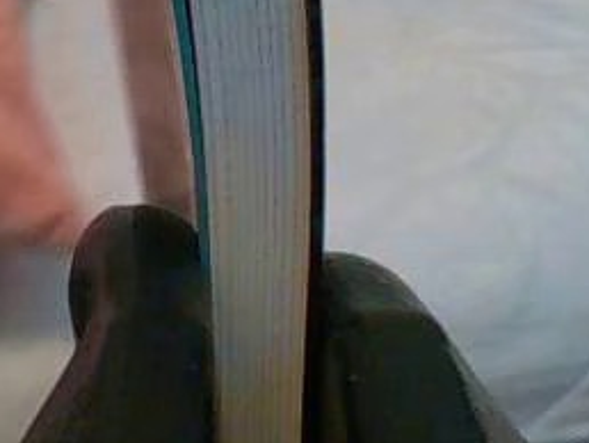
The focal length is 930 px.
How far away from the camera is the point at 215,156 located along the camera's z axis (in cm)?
6.9

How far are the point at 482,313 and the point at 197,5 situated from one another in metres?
0.38

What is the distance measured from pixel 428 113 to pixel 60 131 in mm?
197

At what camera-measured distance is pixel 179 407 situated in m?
0.07

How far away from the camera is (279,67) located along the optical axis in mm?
69

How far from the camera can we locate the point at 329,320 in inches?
3.04

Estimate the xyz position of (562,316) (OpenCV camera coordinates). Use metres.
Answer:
(0.120, 0.043, 0.441)

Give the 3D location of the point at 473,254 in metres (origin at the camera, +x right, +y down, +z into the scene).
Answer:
(0.081, 0.015, 0.445)

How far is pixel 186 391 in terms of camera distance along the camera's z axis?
69mm

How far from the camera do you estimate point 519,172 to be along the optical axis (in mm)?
477

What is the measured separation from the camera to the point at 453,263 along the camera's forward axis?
1.445ft

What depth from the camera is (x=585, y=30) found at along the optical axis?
580mm

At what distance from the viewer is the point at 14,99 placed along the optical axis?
0.39 metres

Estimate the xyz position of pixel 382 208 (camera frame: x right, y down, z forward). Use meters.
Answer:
(0.041, -0.006, 0.455)

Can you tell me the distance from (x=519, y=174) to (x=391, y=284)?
407 mm
